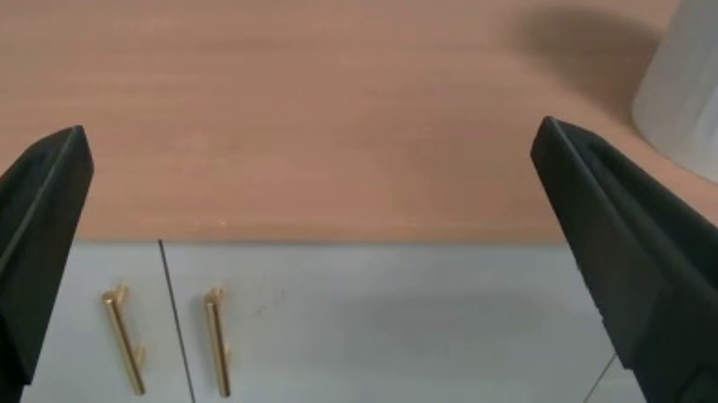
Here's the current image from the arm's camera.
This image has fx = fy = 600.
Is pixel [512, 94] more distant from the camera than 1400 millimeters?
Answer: No
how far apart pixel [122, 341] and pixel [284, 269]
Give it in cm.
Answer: 16 centimeters
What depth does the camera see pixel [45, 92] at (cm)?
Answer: 51 centimeters
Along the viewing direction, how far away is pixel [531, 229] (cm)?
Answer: 45 centimeters
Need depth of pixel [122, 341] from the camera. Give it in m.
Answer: 0.48 meters
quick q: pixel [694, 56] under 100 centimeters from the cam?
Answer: Yes
